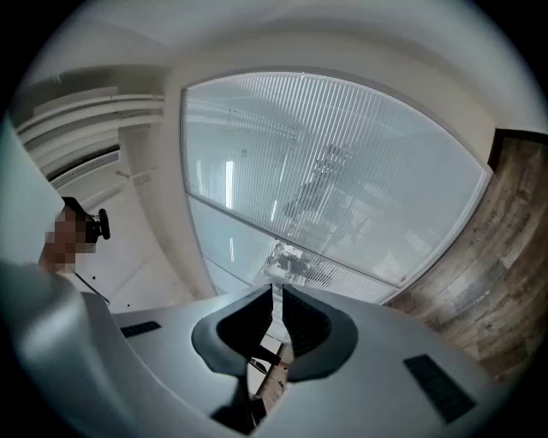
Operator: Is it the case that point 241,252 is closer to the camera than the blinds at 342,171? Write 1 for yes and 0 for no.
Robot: 0
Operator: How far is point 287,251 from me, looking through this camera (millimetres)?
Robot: about 1015mm
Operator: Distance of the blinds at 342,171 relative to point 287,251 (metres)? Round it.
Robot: about 0.70m
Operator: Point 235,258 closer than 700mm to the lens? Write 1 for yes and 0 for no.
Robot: 0
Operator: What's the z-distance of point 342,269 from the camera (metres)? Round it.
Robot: about 0.86m
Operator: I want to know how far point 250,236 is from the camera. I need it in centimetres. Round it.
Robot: about 112cm
